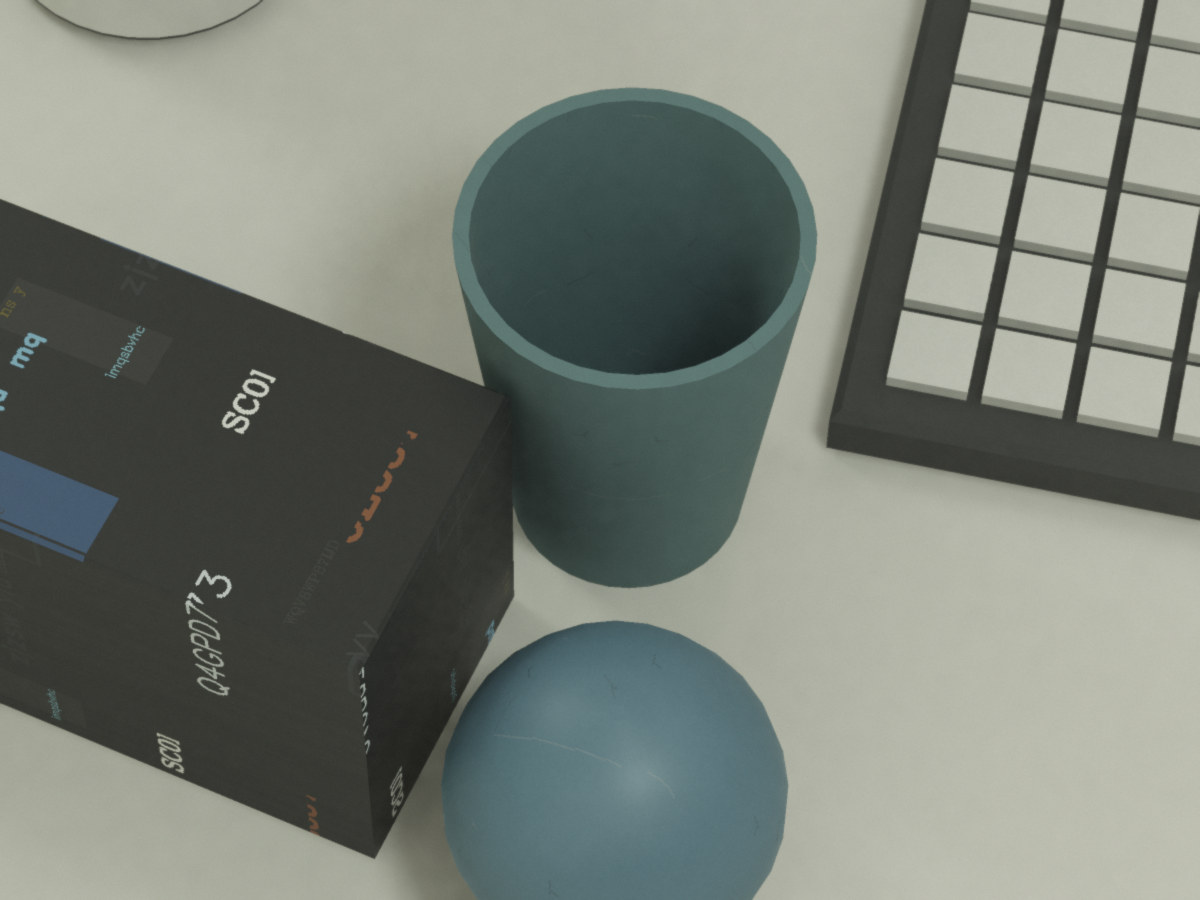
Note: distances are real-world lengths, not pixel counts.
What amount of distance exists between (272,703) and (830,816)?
4.46 inches

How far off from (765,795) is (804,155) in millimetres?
178

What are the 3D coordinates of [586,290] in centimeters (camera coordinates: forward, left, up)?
(80.3, 0.3, 3.1)

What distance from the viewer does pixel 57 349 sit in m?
0.75

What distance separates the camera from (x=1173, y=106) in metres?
0.85

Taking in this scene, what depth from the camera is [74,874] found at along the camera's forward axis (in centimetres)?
77.8

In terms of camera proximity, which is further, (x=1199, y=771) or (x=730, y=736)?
(x=1199, y=771)

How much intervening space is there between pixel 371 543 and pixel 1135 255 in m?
0.19

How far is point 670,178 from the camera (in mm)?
778

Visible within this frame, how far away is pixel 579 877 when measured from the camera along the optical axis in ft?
2.38

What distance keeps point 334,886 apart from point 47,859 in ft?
0.18

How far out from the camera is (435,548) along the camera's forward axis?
73.5cm

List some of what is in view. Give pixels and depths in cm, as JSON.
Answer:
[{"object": "ball", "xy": [614, 773], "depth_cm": 72.2}]

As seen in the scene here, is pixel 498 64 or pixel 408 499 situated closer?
pixel 408 499

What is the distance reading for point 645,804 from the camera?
72.1 centimetres

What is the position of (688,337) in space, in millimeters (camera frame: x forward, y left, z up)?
(812, -17, 22)

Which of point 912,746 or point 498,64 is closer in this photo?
point 912,746

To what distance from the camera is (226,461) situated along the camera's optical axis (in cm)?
73.8
